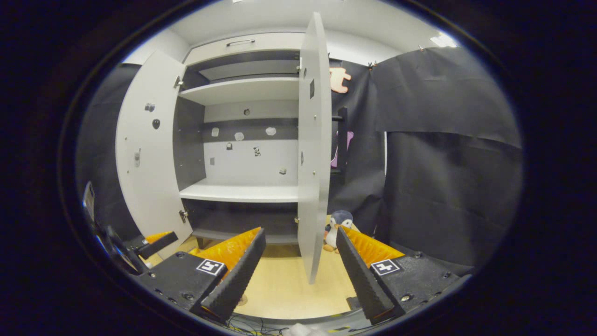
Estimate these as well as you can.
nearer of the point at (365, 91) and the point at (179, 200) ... point at (179, 200)
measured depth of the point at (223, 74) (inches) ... 20
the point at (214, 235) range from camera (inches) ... 20
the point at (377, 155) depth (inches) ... 39
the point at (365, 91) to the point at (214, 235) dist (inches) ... 53
